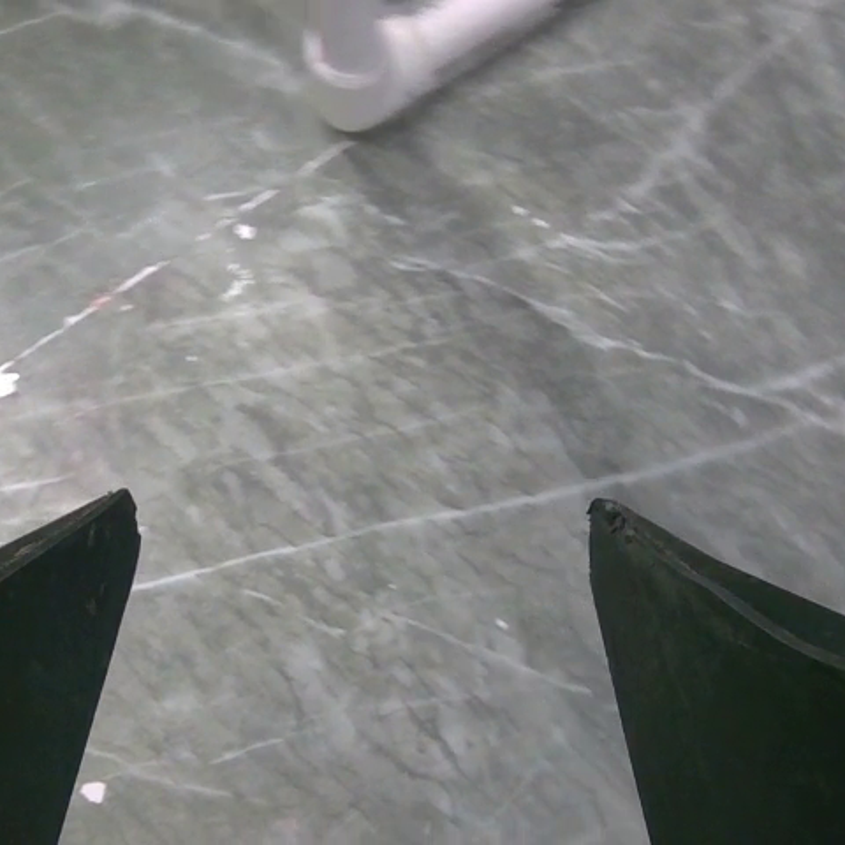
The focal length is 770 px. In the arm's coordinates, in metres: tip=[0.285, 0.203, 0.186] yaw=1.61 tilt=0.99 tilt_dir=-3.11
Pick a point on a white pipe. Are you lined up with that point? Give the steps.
White pipe: at (381, 60)
Going straight down, the gripper lands at: (373, 514)
Gap right in the picture ≈ 0.004 m
Gap up in the picture ≈ 0.172 m
Picture right, in the arm's axes = (cos(yaw), sin(yaw)) = (cos(1.61), sin(1.61)) = (-0.039, 0.999)
Picture up, in the arm's axes = (-sin(yaw), cos(yaw)) = (-0.999, -0.039)
Move = gap right × picture right + gap up × picture up = 0.004 × (-0.039, 0.999) + 0.172 × (-0.999, -0.039) = (-0.172, -0.003) m
New position = tip + move = (0.285, 0.203) + (-0.172, -0.003) = (0.113, 0.200) m
Distance to move = √((-0.172)² + (-0.003)²) = 0.172 m
Lined up (within 0.02 m)? 0.172 ≥ 0.02, so no
